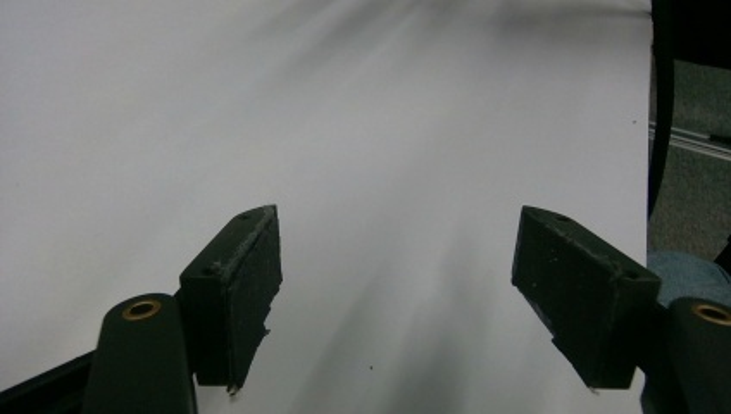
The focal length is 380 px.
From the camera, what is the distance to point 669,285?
0.790ft

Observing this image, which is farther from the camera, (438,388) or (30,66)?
(30,66)

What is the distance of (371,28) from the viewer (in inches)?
10.32

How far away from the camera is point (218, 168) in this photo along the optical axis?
7.19 inches

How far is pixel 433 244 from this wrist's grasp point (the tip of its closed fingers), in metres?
0.05

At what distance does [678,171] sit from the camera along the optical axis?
105.0cm

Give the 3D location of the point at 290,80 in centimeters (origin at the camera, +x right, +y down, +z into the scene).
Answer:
(-4.6, -7.7, 22.7)

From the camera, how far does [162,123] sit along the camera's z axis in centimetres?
20.3

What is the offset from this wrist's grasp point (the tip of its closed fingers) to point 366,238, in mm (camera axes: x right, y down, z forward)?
(-9, 6, 45)

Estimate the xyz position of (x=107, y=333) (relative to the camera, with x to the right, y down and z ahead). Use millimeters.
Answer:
(-43, 21, 61)

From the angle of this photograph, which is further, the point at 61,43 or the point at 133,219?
the point at 61,43

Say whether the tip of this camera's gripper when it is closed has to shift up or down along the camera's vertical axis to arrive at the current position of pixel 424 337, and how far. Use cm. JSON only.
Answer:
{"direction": "down", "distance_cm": 3.9}

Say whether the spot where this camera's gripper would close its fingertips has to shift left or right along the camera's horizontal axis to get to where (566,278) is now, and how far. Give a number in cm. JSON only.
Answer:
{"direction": "right", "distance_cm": 3.4}

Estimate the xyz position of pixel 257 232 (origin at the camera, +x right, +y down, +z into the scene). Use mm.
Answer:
(-24, 5, 83)

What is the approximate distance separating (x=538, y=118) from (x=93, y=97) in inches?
10.05

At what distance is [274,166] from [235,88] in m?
0.07

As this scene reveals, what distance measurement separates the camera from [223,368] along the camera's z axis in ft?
0.23

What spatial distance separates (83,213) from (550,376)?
0.659 ft

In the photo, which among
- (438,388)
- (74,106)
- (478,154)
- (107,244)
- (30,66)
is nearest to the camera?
(438,388)

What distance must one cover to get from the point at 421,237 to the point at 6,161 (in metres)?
0.21

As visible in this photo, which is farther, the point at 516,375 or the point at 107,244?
the point at 107,244

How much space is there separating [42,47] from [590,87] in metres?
0.36

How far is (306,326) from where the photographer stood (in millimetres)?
135

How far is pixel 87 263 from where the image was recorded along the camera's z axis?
0.497 ft

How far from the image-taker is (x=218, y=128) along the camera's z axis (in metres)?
0.20

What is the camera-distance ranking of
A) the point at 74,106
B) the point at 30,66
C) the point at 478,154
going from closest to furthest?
1. the point at 478,154
2. the point at 74,106
3. the point at 30,66

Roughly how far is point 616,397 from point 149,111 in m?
0.25
